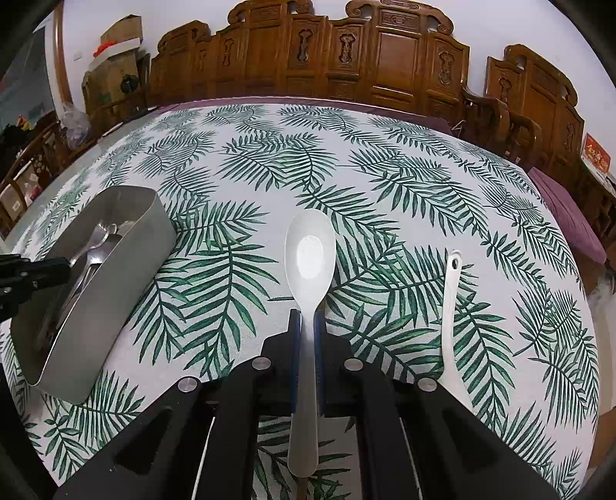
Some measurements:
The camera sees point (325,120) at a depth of 42.1 centimetres.
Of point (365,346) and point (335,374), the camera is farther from point (365,346).
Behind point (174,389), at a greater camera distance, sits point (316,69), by 84.7 centimetres.
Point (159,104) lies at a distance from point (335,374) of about 207.4 centimetres.
